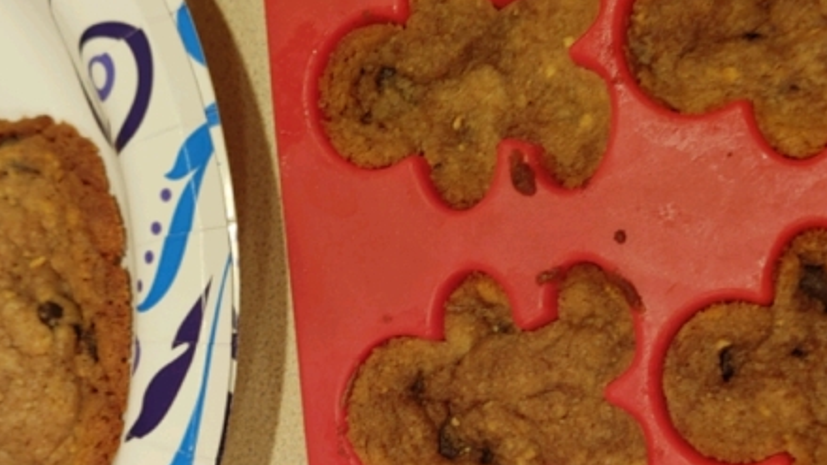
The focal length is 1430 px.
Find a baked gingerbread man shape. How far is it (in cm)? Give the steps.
Position in the image: (509, 403)
Endpoints: (347, 422), (630, 362)
Span in the image = sqrt((630 - 347)**2 + (422 - 362)**2) = 289 px
True span ~ 5.6 cm
Distance from the camera = focal length * true span / span in the image = 1430 * 5.6 / 289 = 27.7 cm
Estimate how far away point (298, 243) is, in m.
0.276
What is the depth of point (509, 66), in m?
0.275
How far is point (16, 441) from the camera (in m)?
0.276
